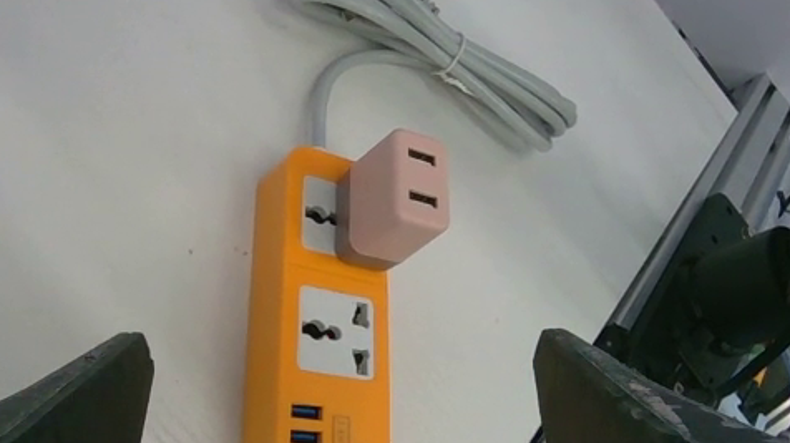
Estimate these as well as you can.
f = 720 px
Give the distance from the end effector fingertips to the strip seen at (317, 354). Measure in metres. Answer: 0.124
